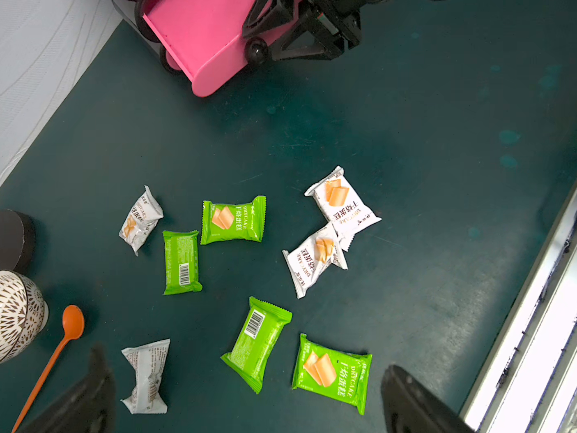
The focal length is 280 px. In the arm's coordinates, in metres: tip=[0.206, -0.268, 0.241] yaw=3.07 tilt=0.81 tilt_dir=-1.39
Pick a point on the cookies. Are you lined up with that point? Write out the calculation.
Cookies: pixel (233, 220)
Spot straight below the gripper: (300, 336)
Offset right in the picture: about -0.073 m
Offset up in the picture: about 0.126 m
Picture right, in the arm's axes = (cos(yaw), sin(yaw)) = (cos(3.07), sin(3.07)) = (-0.997, 0.072)
Picture up, in the arm's axes = (-sin(yaw), cos(yaw)) = (-0.072, -0.997)
Move = offset right * picture right + offset up * picture up = -0.073 * (-0.997, 0.072) + 0.126 * (-0.072, -0.997) = (0.064, -0.131) m
Goal = tip + move = (0.206, -0.268) + (0.064, -0.131) = (0.270, -0.399) m
Distance to move = sqrt(0.064^2 + (-0.131)^2) = 0.146 m
Lined up (within 0.02 m)? 0.146 >= 0.02, so no
